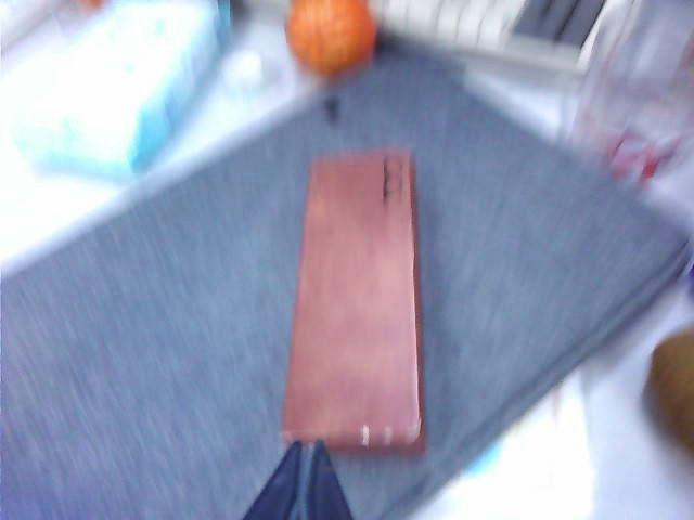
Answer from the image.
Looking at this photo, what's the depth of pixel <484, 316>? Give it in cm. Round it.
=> 26 cm
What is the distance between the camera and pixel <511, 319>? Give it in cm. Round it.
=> 26 cm
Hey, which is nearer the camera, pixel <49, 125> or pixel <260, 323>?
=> pixel <260, 323>
